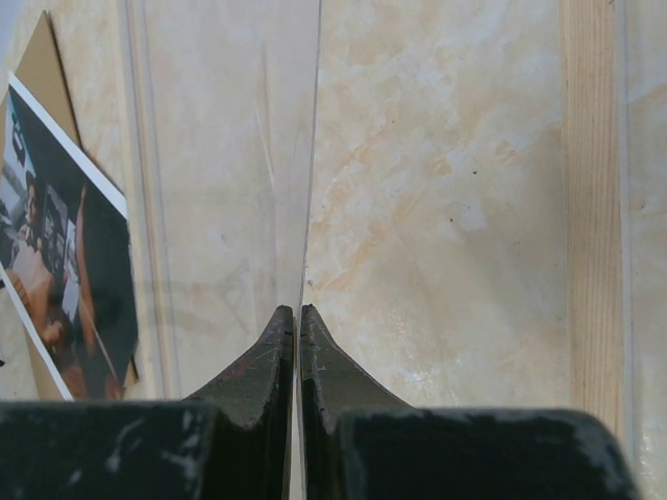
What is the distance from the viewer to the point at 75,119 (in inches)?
17.79

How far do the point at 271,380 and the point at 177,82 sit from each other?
1.018ft

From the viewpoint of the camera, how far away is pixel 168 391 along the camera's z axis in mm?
387

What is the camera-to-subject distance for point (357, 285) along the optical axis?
0.248 metres

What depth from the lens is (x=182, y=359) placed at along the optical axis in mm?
367

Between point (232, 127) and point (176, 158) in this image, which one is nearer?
point (232, 127)

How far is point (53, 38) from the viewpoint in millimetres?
464

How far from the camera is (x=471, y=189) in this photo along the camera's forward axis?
20.4cm

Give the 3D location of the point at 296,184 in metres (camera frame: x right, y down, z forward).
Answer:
(-0.023, -0.039, 0.273)

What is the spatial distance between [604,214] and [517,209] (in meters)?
0.032

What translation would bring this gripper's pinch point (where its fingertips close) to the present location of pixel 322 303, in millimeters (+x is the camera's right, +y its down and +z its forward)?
(5, 10, 117)

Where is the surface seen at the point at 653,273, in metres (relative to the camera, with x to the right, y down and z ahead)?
(0.114, 0.008, 0.165)

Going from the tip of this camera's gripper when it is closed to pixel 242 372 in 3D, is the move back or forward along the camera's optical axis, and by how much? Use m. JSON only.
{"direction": "back", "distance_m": 0.059}

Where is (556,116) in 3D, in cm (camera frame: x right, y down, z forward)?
(8.7, -5.2, 18.0)

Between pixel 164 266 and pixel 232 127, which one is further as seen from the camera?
pixel 164 266

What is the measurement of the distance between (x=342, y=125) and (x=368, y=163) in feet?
0.088

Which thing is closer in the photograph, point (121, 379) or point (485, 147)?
point (485, 147)

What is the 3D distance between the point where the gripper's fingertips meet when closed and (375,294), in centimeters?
9.9

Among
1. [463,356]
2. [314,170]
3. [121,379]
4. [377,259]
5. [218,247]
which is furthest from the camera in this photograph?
[121,379]

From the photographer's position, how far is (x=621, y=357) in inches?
6.85

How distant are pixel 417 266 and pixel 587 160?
0.279 feet

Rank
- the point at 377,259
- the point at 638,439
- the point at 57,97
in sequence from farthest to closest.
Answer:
the point at 57,97
the point at 377,259
the point at 638,439

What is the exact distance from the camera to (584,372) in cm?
18.2

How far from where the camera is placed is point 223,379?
8.6 centimetres

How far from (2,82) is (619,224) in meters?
0.725

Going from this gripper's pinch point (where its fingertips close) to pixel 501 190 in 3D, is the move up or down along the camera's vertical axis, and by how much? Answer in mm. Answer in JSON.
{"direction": "up", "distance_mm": 47}

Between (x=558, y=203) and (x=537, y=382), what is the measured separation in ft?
0.248
